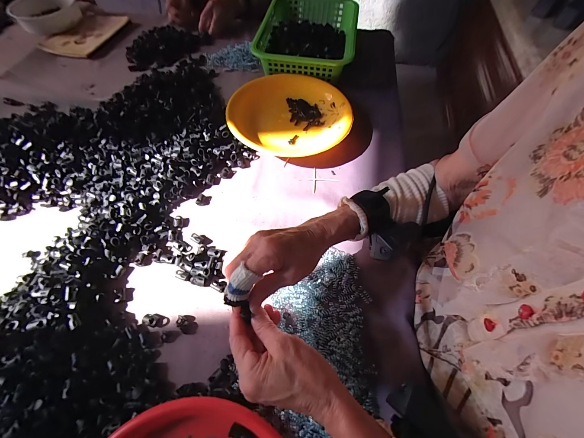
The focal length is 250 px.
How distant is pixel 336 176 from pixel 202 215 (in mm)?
249

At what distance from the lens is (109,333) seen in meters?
0.32

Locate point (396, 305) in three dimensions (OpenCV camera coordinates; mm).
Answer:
(138, 114, 333)

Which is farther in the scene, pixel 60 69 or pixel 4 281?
pixel 60 69

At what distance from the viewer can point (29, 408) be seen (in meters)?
0.27

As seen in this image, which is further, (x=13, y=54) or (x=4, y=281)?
(x=13, y=54)

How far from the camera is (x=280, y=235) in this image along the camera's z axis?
25.2cm

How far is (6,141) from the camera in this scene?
44.2 centimetres

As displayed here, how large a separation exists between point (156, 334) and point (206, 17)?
744 millimetres

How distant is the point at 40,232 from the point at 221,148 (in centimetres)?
32.3

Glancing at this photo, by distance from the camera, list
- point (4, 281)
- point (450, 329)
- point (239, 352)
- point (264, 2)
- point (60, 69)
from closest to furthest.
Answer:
point (239, 352)
point (450, 329)
point (4, 281)
point (60, 69)
point (264, 2)

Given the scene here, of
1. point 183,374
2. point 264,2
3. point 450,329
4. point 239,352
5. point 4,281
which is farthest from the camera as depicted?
point 264,2

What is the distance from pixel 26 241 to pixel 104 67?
1.600 feet

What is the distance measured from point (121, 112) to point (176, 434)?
1.753 ft

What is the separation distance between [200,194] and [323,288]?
260 mm

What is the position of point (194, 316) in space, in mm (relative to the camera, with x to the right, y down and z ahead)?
(-134, 134, 346)

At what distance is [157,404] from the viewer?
11.29 inches

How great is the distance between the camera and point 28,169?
17.46 inches

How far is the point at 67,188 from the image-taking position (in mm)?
441

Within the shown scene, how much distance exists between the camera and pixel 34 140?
45.7 cm

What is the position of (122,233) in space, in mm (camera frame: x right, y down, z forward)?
(-256, 22, 379)

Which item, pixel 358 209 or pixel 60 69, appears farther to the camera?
pixel 60 69

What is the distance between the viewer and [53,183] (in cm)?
44.3
